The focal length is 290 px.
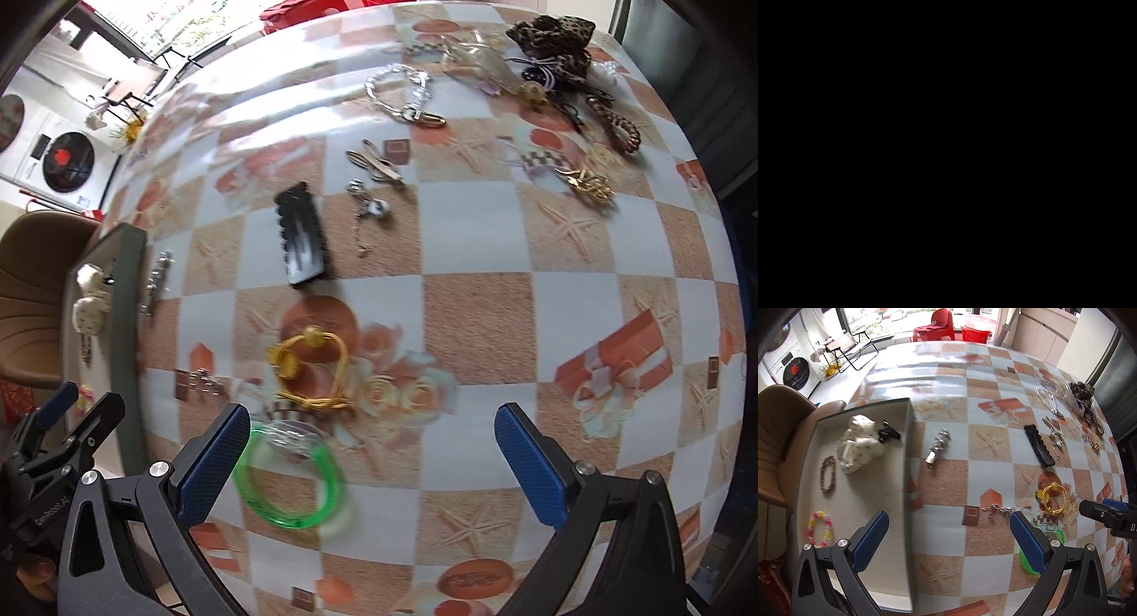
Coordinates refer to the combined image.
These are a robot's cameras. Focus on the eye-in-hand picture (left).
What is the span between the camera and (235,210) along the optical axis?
0.689 feet

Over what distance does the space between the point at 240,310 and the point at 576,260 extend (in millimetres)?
229

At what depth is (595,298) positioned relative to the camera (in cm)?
14.0

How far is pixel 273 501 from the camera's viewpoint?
0.171 metres

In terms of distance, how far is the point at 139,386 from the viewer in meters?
0.218

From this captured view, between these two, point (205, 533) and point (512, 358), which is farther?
point (205, 533)

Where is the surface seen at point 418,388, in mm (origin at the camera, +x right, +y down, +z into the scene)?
(26, 36, 160)

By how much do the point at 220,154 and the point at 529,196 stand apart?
279 mm

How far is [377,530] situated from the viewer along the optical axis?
15.3cm

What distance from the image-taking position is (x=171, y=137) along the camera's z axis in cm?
26.5

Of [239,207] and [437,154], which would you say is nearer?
[437,154]

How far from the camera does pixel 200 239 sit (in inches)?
8.49

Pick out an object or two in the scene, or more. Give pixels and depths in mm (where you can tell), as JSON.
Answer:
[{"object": "black comb clip", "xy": [300, 234], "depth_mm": 184}, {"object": "green bangle", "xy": [289, 478]}, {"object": "yellow hair tie", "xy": [310, 370]}, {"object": "silver chain", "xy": [403, 95]}, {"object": "leopard scrunchie", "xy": [552, 35]}]

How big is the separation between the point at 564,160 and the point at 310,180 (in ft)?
0.625

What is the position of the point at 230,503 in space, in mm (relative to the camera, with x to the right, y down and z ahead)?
(-112, 142, 179)

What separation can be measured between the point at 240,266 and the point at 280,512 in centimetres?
18.2

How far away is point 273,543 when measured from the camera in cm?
16.6

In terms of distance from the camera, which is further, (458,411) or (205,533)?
(205,533)
